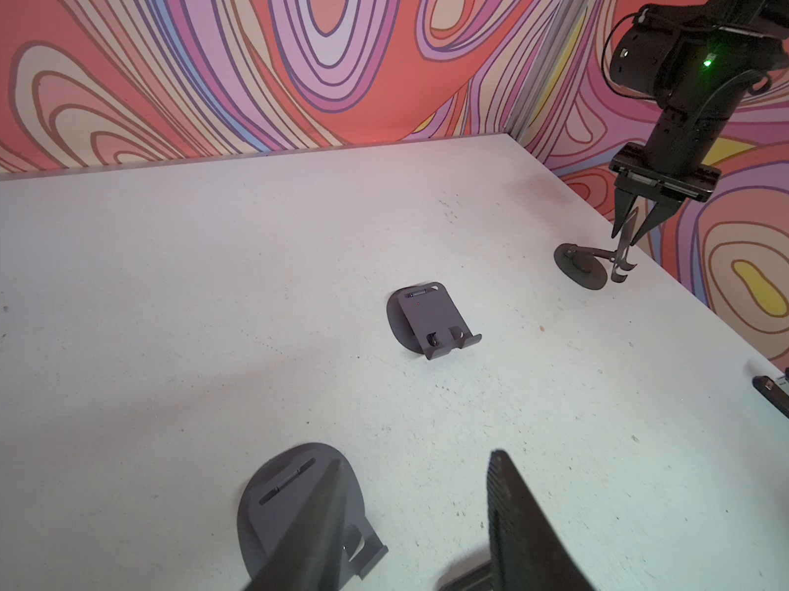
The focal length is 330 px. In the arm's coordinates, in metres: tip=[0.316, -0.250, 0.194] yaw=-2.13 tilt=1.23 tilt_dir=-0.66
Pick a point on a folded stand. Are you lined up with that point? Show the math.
Folded stand: at (264, 510)
Going straight down, the gripper lands at: (335, 557)
Offset right in the picture ≈ -0.050 m
Offset up in the picture ≈ 0.020 m
Picture right, in the arm's axes = (cos(yaw), sin(yaw)) = (cos(-2.13), sin(-2.13)) = (-0.531, -0.848)
Picture up, in the arm's axes = (-sin(yaw), cos(yaw)) = (0.848, -0.531)
Move = offset right × picture right + offset up × picture up = -0.050 × (-0.531, -0.848) + 0.020 × (0.848, -0.531) = (0.044, 0.032) m
Target = tip + move = (0.316, -0.250) + (0.044, 0.032) = (0.360, -0.218) m
Length of the move = √(0.044² + 0.032²) = 0.054 m
Lined up (within 0.02 m)? 0.054 ≥ 0.02, so no
